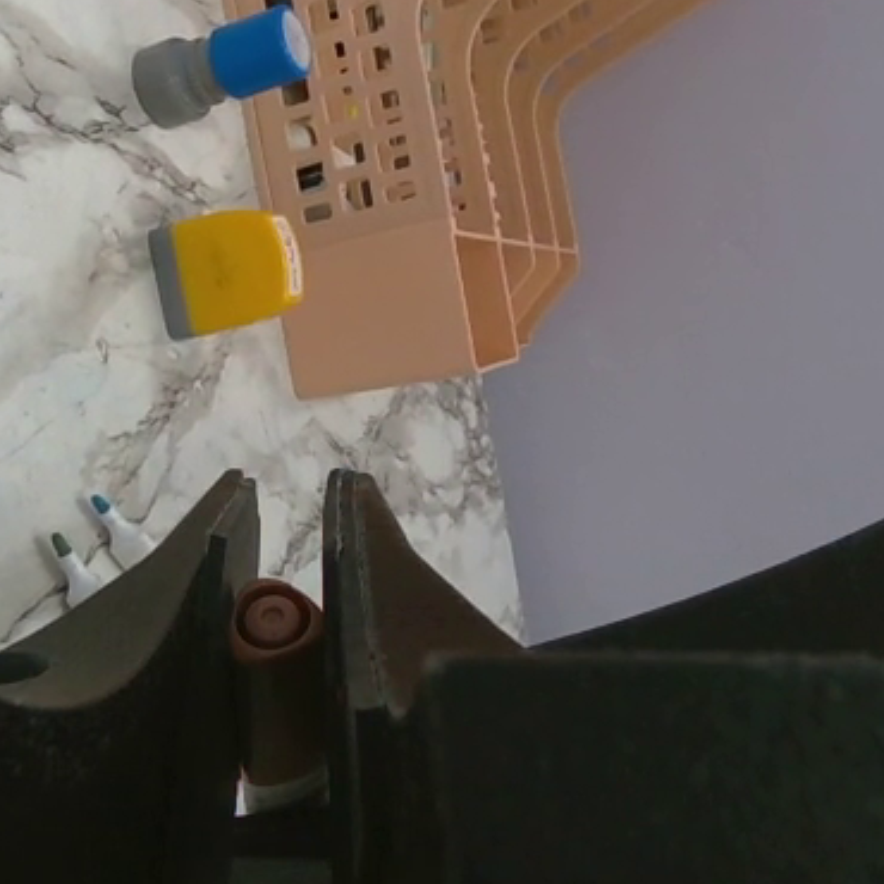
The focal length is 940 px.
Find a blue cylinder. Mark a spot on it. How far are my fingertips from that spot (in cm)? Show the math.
Where the fingertips would meet: pixel (292, 492), depth: about 14.9 cm
Blue cylinder: pixel (259, 53), depth: about 34.1 cm
Forward = object depth - fingertip depth = 34.1 - 14.9 = 19.2 cm
Right of the fingertips: about -2.2 cm
Down from the fingertips: about -13.6 cm
Total distance = sqrt(forward^2 + right^2 + down^2) = sqrt(19.2^2 + (-2.2)^2 + (-13.6)^2) = 23.6 cm
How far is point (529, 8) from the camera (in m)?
0.53
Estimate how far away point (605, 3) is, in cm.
57.6
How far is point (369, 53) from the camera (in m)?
0.41
